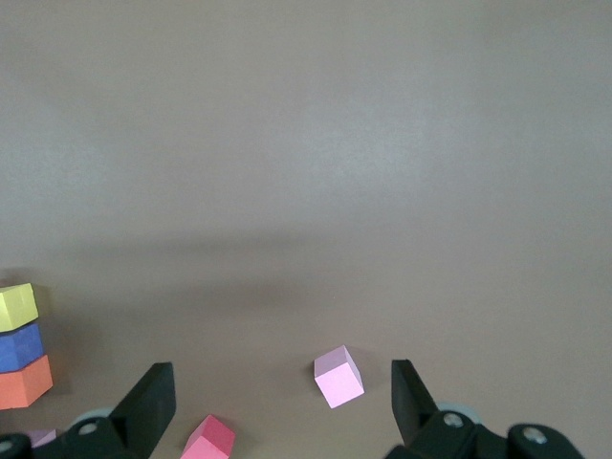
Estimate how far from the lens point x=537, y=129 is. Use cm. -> 59.5 cm.
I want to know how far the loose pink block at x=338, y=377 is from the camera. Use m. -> Roughly 0.585 m from the viewpoint.
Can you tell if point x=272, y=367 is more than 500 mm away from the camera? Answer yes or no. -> yes
